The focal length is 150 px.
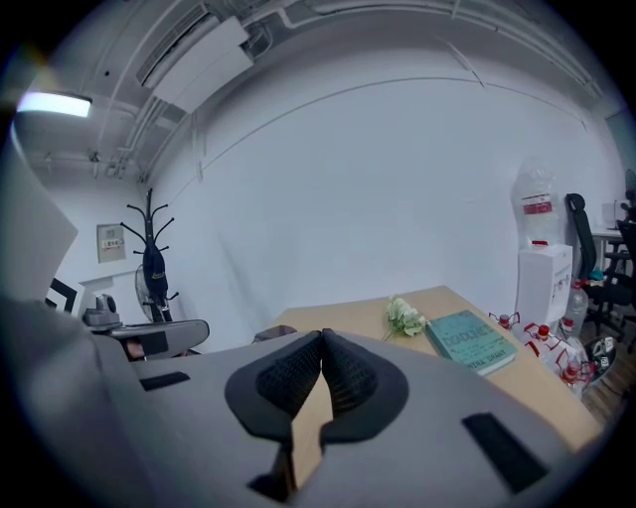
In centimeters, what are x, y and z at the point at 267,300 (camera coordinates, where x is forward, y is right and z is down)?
(115.1, -42.1, 36.6)

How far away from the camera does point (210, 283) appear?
1360 mm

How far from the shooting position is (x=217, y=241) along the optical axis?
1.259 m

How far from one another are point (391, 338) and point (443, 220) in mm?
745

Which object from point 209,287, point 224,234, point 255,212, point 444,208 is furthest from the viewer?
point 209,287

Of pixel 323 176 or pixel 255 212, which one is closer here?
pixel 323 176

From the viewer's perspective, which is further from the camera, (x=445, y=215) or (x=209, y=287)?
(x=209, y=287)

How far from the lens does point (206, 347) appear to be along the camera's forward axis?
1596mm

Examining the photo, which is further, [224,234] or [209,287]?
[209,287]

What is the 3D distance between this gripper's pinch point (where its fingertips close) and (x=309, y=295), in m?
0.962

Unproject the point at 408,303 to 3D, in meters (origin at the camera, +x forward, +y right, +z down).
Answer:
(0.708, 0.468, 0.255)

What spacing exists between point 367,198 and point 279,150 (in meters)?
0.753

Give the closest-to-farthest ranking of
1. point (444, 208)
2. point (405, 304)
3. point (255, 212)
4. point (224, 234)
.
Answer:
point (405, 304) < point (444, 208) < point (255, 212) < point (224, 234)

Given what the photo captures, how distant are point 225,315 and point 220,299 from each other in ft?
0.573

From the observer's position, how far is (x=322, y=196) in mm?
938

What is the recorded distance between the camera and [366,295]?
921 millimetres

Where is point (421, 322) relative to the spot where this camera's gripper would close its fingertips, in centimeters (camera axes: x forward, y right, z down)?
(33.4, 36.1, 18.4)

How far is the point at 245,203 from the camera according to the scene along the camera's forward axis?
111.5 centimetres

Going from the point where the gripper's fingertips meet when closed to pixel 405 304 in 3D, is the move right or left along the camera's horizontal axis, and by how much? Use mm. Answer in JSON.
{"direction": "right", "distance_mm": 321}

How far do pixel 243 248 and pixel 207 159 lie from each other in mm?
1117

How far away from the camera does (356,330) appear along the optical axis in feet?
1.978

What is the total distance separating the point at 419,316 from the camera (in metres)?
0.421

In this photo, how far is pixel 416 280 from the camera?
821mm

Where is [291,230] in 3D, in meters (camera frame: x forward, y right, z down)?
(1.025, -0.197, -0.168)

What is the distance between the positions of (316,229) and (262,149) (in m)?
0.813

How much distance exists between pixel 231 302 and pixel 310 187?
125.0 centimetres

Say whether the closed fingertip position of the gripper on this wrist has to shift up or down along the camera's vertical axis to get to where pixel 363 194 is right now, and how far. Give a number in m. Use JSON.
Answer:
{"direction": "up", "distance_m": 0.419}
